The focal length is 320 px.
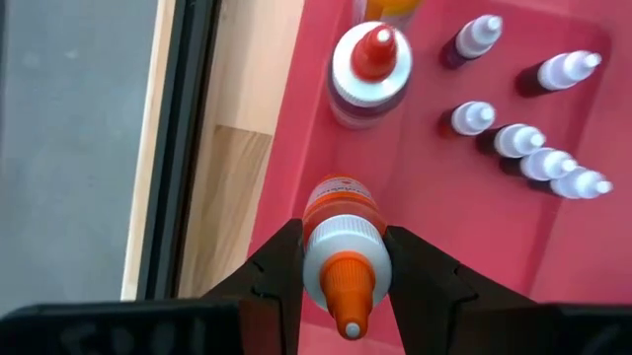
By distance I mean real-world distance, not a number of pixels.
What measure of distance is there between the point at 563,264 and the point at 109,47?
4.315 ft

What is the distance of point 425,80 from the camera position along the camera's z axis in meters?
0.202

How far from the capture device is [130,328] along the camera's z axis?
1.40 inches

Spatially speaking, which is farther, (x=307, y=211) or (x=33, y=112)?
(x=33, y=112)

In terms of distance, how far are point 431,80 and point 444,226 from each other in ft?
0.311

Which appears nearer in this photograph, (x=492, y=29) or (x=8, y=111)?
(x=492, y=29)

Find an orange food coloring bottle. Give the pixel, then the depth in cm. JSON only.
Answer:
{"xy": [341, 250], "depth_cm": 9.2}

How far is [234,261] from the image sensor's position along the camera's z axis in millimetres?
223

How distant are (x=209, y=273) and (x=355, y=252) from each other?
0.546 ft

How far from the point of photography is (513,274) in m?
0.210

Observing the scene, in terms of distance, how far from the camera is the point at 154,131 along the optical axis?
0.212m

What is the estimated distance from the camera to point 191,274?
22.6 cm

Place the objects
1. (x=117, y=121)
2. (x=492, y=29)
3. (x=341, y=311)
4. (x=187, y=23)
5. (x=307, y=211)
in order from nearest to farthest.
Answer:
(x=341, y=311) → (x=307, y=211) → (x=492, y=29) → (x=187, y=23) → (x=117, y=121)

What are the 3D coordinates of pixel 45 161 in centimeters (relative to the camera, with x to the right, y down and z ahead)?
(-96.8, -6.8, 112.2)

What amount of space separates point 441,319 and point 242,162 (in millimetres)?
172

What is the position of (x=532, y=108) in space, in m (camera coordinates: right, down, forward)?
(0.134, -0.045, 0.199)

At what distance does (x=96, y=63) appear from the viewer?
1071mm

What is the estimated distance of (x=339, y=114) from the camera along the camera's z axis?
16.2 centimetres
